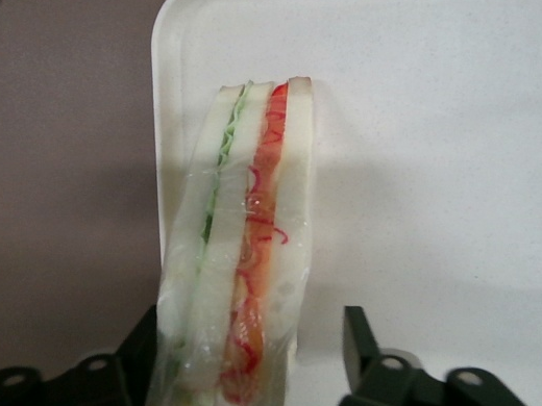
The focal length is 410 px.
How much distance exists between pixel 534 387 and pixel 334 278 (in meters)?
0.116

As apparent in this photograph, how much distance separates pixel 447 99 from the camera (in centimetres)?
18.5

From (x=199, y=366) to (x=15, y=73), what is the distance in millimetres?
201

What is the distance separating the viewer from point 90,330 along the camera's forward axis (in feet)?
0.836

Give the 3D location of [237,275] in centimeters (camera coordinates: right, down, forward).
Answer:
(-1.2, 2.5, 14.3)

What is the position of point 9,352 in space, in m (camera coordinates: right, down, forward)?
(-0.169, 0.097, 0.271)

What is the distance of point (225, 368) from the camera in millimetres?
132

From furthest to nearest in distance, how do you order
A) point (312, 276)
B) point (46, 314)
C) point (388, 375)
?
point (46, 314), point (312, 276), point (388, 375)

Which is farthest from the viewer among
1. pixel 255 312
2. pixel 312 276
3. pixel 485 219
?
pixel 312 276

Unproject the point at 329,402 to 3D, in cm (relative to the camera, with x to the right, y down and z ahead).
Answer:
(3.3, 11.2, 22.8)

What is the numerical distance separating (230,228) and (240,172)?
0.026m

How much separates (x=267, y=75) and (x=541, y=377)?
0.206 meters

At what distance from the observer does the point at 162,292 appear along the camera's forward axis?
0.144 metres

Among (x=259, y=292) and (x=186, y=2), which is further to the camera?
(x=186, y=2)

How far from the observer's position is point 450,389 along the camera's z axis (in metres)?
0.101

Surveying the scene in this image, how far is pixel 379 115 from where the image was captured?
192 millimetres

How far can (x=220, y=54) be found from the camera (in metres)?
0.202

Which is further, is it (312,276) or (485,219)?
(312,276)

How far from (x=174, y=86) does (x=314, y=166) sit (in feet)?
0.271

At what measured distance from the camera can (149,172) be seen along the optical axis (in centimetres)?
22.6

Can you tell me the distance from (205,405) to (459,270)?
0.137 m

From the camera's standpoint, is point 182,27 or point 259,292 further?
point 182,27

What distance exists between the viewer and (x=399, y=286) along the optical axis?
207 mm
